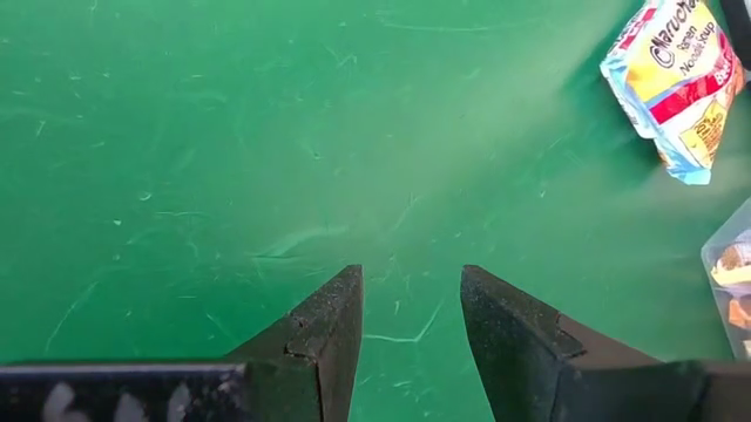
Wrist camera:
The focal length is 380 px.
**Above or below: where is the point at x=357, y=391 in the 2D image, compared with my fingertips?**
below

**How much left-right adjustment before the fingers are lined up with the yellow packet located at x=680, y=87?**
194 mm right

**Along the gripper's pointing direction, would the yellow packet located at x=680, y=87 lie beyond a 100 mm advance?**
yes

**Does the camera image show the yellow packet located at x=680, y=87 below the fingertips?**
no

